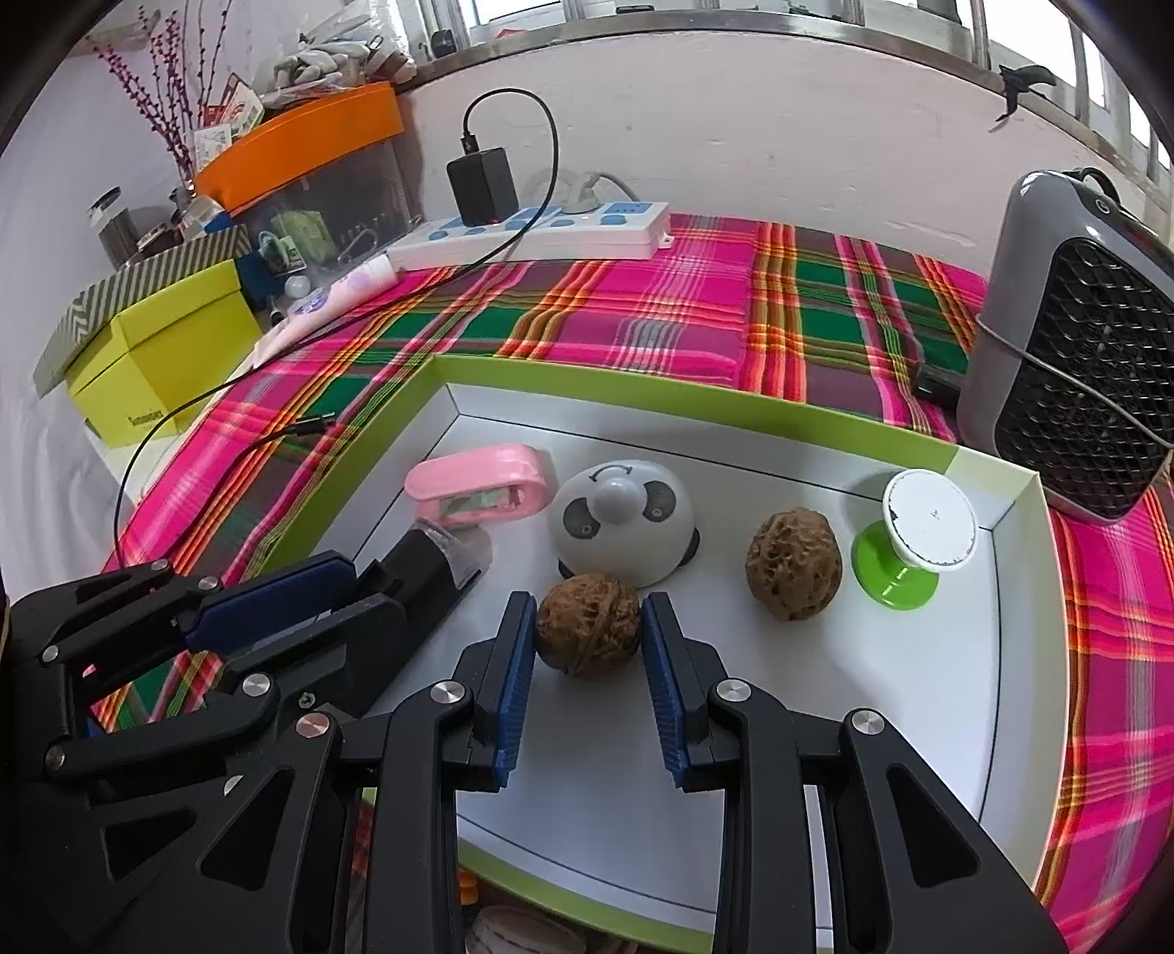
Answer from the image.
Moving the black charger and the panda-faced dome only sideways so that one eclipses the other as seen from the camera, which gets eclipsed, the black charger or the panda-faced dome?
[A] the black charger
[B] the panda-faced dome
A
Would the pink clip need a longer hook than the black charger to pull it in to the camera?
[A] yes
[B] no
B
